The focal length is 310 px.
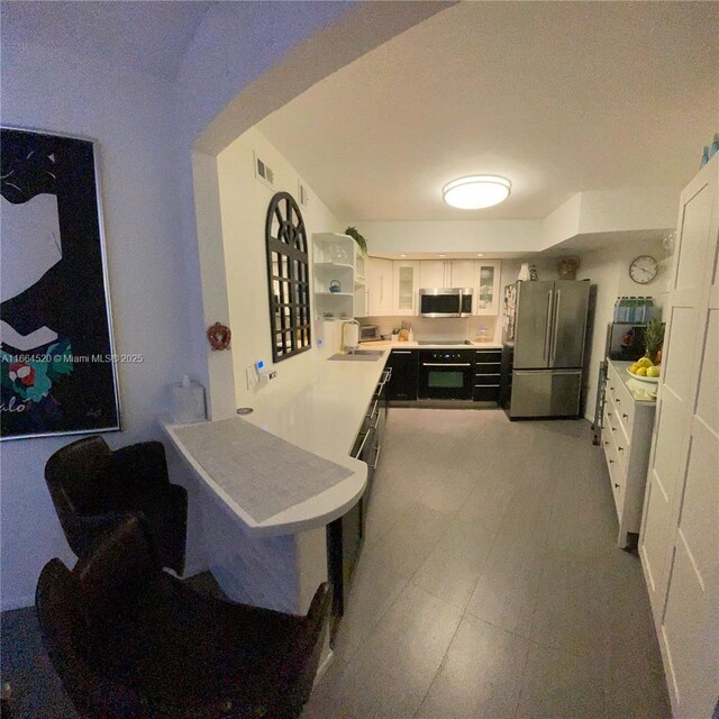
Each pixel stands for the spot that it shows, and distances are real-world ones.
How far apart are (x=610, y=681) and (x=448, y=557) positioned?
78 centimetres

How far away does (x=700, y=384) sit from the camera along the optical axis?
1138 millimetres

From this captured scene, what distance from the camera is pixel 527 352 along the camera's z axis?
3.98m

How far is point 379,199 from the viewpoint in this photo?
317 centimetres

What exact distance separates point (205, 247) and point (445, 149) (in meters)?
1.72

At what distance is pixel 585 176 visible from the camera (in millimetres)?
2566

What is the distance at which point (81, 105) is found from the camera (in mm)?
1314

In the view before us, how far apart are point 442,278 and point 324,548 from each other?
4.28 meters

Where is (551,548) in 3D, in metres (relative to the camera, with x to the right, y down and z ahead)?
(1.18, 1.17, 1.92)

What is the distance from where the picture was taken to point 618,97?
1.56m

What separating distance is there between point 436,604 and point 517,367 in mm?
3171

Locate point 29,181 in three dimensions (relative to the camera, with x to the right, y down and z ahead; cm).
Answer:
(-134, -72, 126)

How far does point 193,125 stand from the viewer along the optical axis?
131cm

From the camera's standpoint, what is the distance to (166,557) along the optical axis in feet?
4.44

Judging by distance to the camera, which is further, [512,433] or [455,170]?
[512,433]

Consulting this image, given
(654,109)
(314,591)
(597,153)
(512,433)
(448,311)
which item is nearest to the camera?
(314,591)

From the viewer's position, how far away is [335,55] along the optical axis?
2.92ft

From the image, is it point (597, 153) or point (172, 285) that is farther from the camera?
point (597, 153)

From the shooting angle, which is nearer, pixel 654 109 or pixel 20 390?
pixel 20 390

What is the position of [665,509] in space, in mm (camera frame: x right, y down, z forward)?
(1388, 680, 1412)

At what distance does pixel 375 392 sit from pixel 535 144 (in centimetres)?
202

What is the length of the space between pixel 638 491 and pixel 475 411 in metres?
2.56

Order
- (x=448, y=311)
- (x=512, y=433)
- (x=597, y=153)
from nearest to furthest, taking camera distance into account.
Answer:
(x=597, y=153) → (x=512, y=433) → (x=448, y=311)
